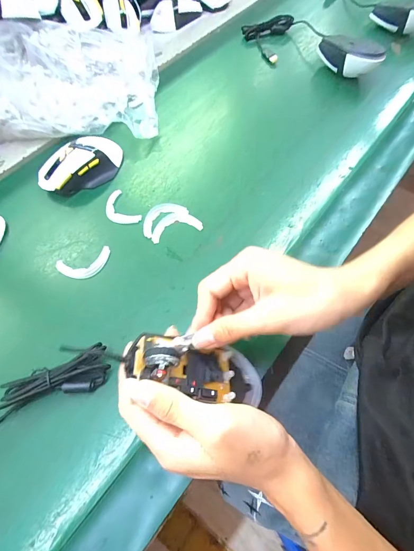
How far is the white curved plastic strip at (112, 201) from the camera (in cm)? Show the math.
Edges: (112, 192), (138, 223)
Actual size ≈ 5.3 cm
Size in the image = √((138 - 112)² + (223 - 192)²) = 40 px
Focal length ≈ 300 px
Distance from the camera = focal length × actual size / size in the image = 300 × 5.3 / 40 = 39.8 cm
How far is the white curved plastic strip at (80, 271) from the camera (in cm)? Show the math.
Edges: (55, 268), (110, 251)
Actual size ≈ 6.8 cm
Size in the image = √((110 - 55)² + (268 - 251)²) = 58 px
Distance from the camera = focal length × actual size / size in the image = 300 × 6.8 / 58 = 35.2 cm
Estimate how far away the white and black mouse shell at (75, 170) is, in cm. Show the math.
Edges: (37, 183), (122, 149)
Actual size ≈ 12.7 cm
Size in the image = √((122 - 37)² + (183 - 149)²) = 92 px
Distance from the camera = focal length × actual size / size in the image = 300 × 12.7 / 92 = 41.4 cm
